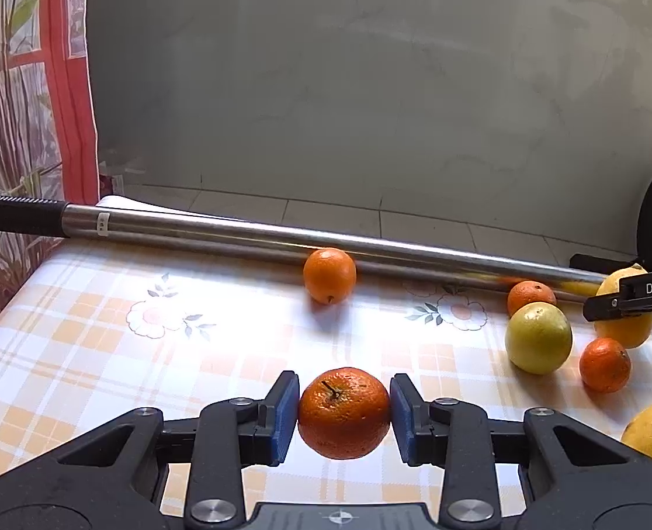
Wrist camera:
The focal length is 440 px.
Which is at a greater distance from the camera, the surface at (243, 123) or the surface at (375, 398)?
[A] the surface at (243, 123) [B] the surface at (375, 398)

[A] the surface at (243, 123)

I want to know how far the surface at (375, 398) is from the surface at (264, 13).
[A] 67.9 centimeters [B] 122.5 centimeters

[B] 122.5 centimeters

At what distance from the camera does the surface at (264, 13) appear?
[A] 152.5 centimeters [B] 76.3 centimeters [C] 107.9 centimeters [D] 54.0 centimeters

[C] 107.9 centimeters

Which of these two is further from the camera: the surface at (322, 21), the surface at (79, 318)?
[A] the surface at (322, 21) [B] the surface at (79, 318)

[A] the surface at (322, 21)

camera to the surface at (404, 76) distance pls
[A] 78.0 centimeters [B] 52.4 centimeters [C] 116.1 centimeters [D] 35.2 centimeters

[C] 116.1 centimeters

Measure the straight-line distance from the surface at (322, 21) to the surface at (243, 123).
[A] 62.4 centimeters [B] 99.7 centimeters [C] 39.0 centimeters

[C] 39.0 centimeters

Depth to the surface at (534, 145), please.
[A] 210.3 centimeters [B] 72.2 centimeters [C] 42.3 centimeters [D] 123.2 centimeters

[D] 123.2 centimeters

